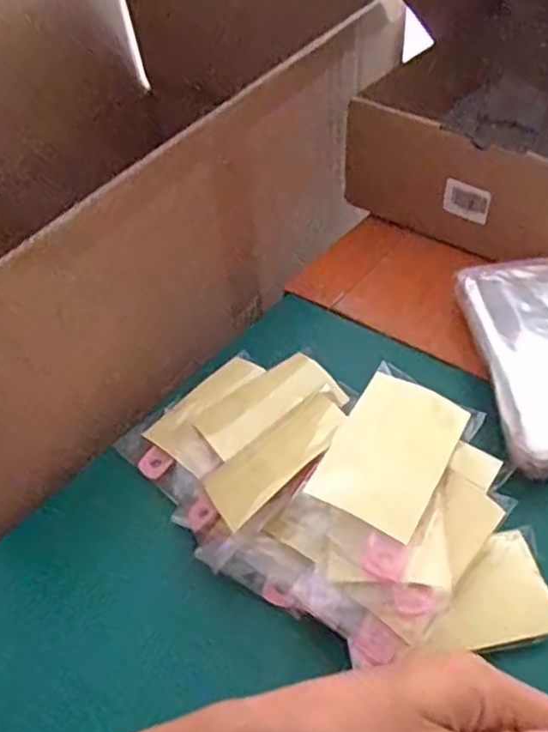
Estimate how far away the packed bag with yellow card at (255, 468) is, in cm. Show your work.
Edge pixels: (195, 554), (341, 408)
Real span: about 12.5 cm
Apparent span = sqrt((341 - 195)^2 + (554 - 408)^2) = 206 px
Focal length: about 680 px
Distance from the camera = focal length * real span / apparent span = 680 * 12.5 / 206 = 41.3 cm
